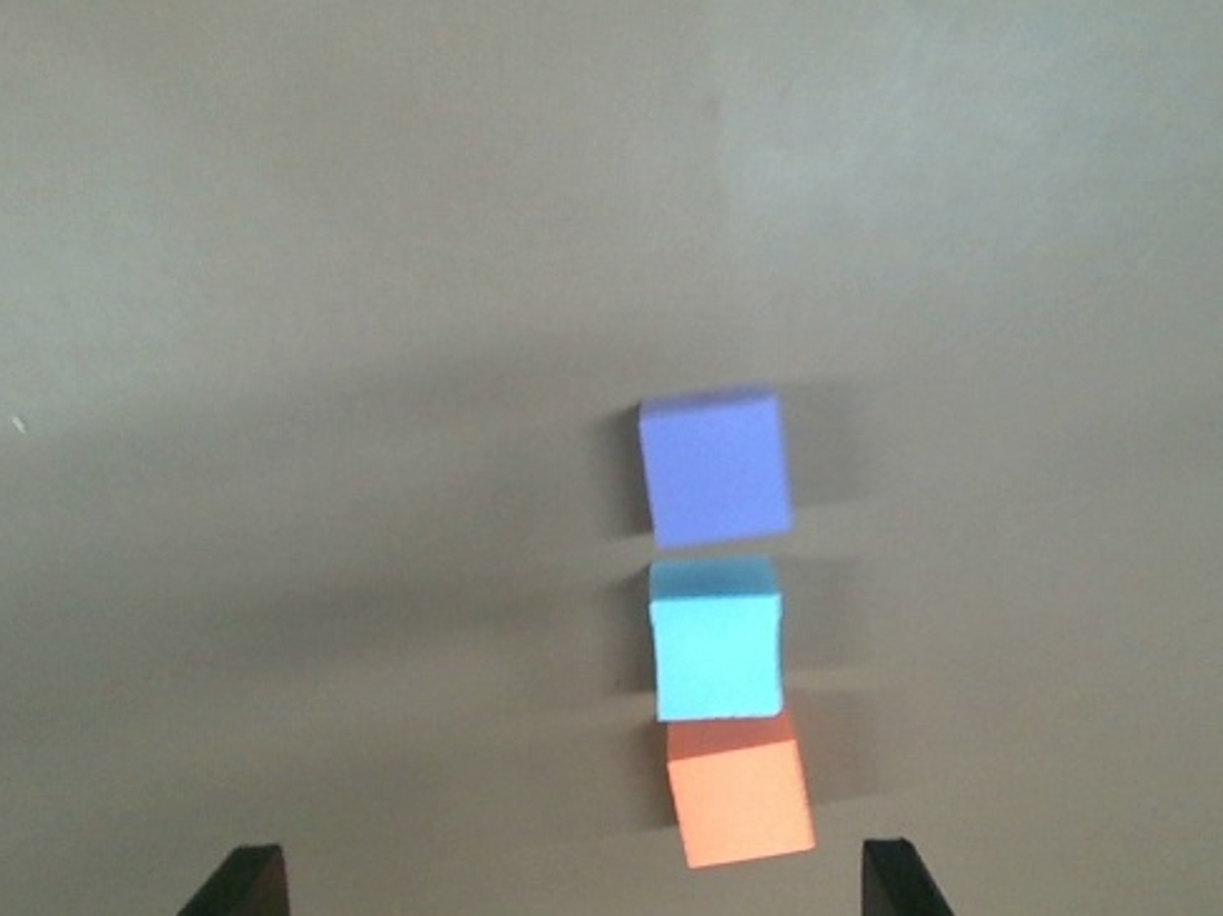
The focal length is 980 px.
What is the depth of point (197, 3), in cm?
43.5
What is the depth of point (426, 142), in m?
0.449
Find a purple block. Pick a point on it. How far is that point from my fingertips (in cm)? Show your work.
Where the fingertips would meet: at (576, 856), depth ~ 16.4 cm
Purple block: at (715, 464), depth ~ 42.8 cm
Forward = object depth - fingertip depth = 42.8 - 16.4 = 26.4 cm
Right of the fingertips ~ 4.4 cm
Down from the fingertips ~ -7.6 cm
Distance = sqrt(forward**2 + right**2 + down**2) = sqrt(26.4**2 + 4.4**2 + (-7.6)**2) = 27.8 cm
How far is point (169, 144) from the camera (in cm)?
45.2
